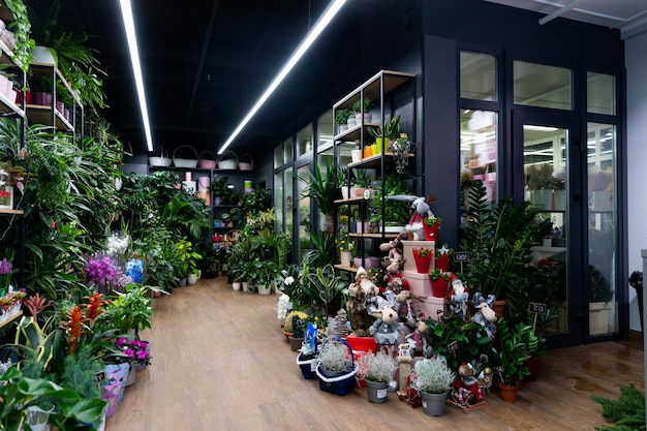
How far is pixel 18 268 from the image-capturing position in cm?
264

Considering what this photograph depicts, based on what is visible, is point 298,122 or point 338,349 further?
point 298,122

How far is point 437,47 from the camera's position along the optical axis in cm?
365

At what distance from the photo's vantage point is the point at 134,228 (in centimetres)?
710

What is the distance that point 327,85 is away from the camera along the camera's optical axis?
224 inches

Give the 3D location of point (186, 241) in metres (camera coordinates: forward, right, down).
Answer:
(8.22, -2.72, 0.51)

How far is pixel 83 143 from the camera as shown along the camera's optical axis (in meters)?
3.80

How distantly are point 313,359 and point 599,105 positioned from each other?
3.88m

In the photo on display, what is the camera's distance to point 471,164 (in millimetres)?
3850

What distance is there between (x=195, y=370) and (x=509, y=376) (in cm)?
237

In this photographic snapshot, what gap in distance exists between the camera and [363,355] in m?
3.06

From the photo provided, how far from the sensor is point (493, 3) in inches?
152

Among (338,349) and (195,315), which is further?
(195,315)

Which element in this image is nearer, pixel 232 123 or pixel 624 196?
pixel 624 196

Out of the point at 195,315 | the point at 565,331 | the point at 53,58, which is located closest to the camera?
the point at 53,58

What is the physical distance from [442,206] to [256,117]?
5100mm

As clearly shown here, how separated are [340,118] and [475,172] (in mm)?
1574

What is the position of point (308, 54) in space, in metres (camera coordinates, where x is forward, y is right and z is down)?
(5.47, -0.20, -2.13)

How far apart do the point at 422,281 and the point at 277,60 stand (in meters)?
3.92

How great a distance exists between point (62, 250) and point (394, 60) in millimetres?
3312

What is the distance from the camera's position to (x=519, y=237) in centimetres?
327

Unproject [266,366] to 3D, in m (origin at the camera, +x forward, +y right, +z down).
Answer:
(3.46, -0.48, 1.26)

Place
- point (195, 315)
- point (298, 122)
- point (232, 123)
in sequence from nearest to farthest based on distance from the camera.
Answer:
point (195, 315) < point (298, 122) < point (232, 123)
